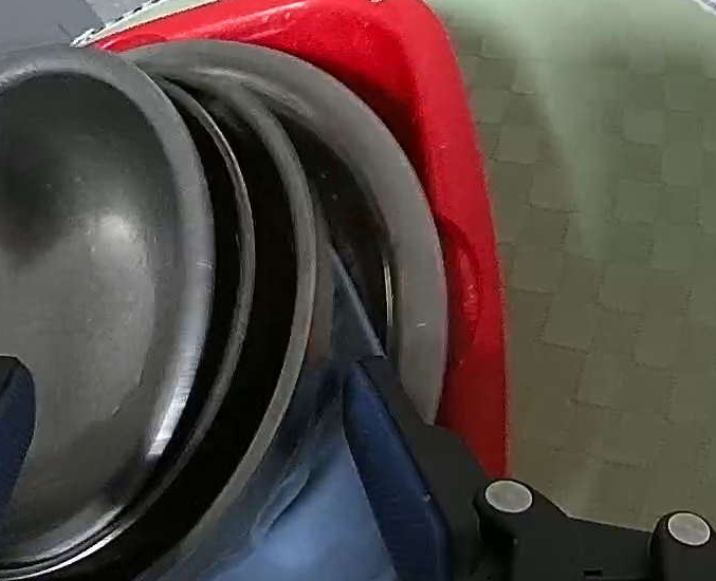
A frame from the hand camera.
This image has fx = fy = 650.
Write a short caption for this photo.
A gripper reaches into a plastic container of stacked round metal dishes.

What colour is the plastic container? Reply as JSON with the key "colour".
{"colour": "red"}

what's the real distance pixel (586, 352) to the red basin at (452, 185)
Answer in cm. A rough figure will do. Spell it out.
nine centimetres

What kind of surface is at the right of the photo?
A greenish surface with a checked pattern

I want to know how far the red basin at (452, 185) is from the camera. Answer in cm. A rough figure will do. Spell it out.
fifteen centimetres

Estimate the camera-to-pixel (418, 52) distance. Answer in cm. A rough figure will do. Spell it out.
seventeen centimetres

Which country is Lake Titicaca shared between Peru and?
Bolivia

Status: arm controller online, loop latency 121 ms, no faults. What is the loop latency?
The loop latency is 121 ms.

